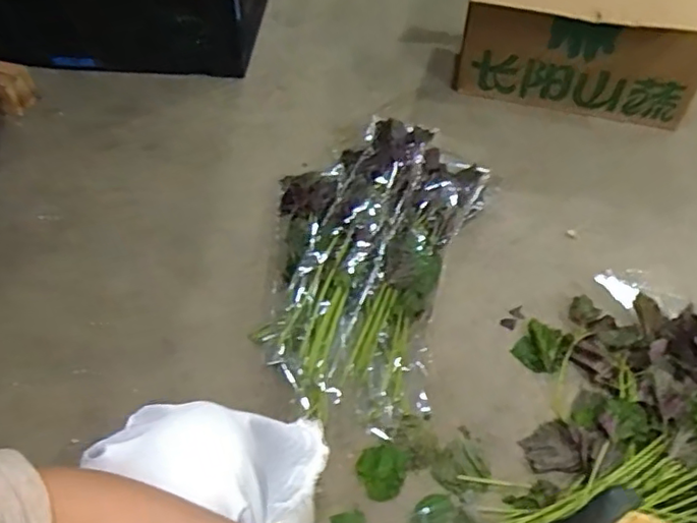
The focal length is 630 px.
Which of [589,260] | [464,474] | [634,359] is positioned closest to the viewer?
[464,474]

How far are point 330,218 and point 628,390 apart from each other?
0.533m

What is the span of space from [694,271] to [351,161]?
25.15 inches

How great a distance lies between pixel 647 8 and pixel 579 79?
0.212 m

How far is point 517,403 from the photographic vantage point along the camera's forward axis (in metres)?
0.953

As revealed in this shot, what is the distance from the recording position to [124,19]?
1.315 metres

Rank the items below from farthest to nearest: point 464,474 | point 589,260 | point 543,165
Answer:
point 543,165
point 589,260
point 464,474

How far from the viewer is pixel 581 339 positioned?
38.72 inches

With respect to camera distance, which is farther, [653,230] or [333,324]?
[653,230]

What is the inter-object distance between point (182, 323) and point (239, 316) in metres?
0.093

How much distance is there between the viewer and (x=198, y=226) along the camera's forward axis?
1139mm

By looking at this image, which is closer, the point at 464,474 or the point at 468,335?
the point at 464,474

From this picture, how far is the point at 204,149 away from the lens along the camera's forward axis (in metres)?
1.238

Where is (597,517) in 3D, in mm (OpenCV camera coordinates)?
(116, 119, 293)

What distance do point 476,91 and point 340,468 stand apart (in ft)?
2.785

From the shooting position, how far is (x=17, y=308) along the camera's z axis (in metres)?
1.043

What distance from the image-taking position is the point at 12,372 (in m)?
0.971

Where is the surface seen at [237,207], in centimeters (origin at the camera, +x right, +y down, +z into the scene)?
(-20.2, -9.9, 114.6)

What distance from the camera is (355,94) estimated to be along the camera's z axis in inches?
54.07

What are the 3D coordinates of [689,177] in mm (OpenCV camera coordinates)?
(651, -160, 1201)

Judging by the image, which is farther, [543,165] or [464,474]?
[543,165]

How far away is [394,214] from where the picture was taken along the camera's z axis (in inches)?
41.24

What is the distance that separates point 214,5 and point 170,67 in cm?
21.0
